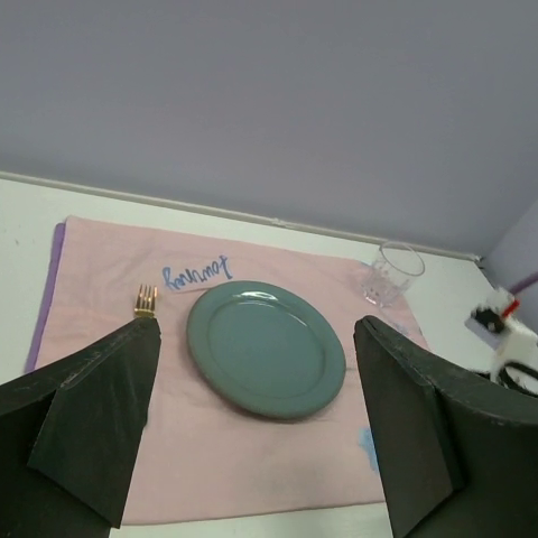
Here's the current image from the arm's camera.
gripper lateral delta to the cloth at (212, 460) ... Left: 2.3 inches.
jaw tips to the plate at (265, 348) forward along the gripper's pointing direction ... 8.2 inches.
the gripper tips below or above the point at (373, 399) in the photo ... Above.
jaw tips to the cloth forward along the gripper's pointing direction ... 2.1 inches.
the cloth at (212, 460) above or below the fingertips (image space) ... Below.
